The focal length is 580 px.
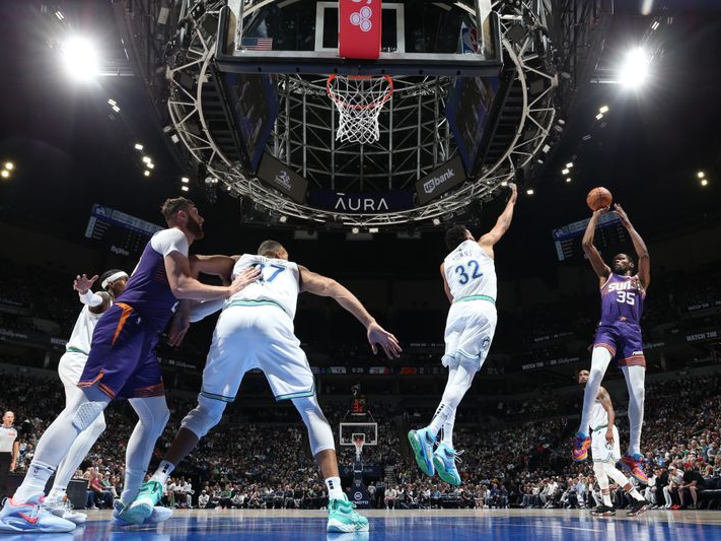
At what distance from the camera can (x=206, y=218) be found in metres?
31.9

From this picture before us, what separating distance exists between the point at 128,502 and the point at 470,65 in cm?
673

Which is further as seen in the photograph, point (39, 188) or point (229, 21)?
point (39, 188)

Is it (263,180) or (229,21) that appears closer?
(229,21)

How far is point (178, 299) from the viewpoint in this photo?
4324 mm

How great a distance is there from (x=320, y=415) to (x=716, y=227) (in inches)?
1360

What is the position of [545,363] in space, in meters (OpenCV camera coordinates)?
(11.15, 5.64, 35.09)

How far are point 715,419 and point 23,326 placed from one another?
101 ft

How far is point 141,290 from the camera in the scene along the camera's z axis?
415 cm

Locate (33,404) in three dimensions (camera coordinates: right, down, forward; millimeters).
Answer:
(-14645, 6001, 25976)

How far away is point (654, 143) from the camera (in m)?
24.9

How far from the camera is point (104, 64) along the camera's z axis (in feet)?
48.4

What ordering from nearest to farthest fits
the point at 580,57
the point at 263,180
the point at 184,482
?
the point at 580,57 < the point at 263,180 < the point at 184,482

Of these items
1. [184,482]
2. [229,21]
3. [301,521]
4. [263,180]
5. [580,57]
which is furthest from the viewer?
[184,482]

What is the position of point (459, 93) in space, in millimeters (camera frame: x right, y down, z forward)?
(2616, -4648, 15288)

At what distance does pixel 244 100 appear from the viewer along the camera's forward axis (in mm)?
14390

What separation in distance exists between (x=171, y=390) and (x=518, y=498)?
69.5ft

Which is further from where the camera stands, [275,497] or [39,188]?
[39,188]

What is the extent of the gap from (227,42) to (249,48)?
0.34 m

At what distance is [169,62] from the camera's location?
13.6 meters

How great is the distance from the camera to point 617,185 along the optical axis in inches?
1136

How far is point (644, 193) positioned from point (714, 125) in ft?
22.5

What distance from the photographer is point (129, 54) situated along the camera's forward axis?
1317 cm
